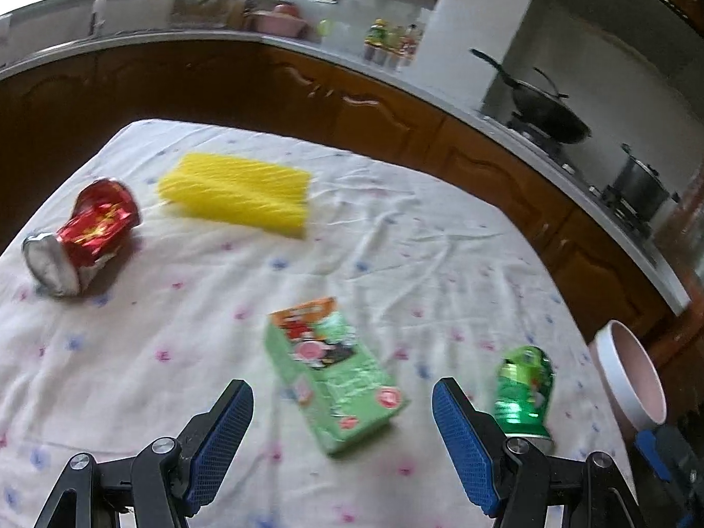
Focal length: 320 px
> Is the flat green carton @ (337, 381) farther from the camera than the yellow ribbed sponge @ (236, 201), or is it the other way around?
the yellow ribbed sponge
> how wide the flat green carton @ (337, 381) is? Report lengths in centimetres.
approximately 5cm
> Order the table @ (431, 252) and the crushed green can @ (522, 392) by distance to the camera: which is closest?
the crushed green can
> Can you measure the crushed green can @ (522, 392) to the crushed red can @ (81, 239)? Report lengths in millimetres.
approximately 323mm
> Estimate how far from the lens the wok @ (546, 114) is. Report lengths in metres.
approximately 0.74m
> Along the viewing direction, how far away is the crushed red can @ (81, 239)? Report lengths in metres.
approximately 0.16m
